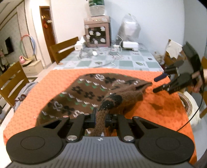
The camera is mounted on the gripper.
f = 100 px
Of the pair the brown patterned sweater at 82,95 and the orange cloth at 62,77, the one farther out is the orange cloth.
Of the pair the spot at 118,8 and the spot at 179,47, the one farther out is the spot at 118,8.
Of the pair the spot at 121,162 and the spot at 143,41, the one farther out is the spot at 143,41.
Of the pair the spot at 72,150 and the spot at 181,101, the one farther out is the spot at 181,101.
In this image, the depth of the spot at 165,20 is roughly 804 mm.
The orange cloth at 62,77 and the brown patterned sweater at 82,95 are 252 mm apart.
